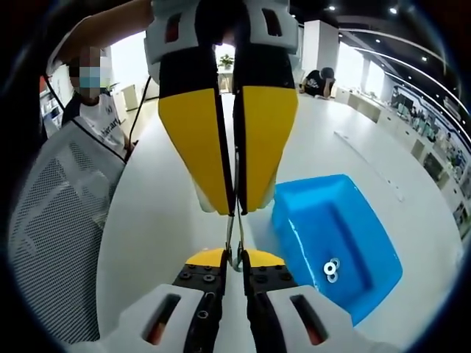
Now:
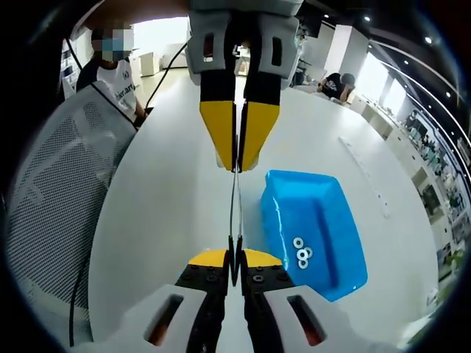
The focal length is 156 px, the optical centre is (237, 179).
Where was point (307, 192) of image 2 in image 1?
[320, 198]
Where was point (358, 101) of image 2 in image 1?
[341, 92]
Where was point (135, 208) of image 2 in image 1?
[133, 251]
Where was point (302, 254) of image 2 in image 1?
[329, 268]
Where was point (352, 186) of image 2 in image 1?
[361, 179]
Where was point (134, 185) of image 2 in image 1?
[129, 226]
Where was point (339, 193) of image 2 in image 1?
[354, 190]
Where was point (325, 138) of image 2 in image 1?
[322, 136]
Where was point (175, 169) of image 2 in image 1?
[170, 201]
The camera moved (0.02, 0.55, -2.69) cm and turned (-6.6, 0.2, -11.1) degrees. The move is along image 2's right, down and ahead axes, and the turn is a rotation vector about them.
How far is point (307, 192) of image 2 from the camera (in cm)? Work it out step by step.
Same point in image 1: (320, 198)
Lens distortion: too large to triangulate
Estimated depth ≈ 22.4 cm
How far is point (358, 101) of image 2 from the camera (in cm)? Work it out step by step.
Same point in image 1: (341, 92)
Lens distortion: too large to triangulate
Estimated depth ≈ 205.4 cm
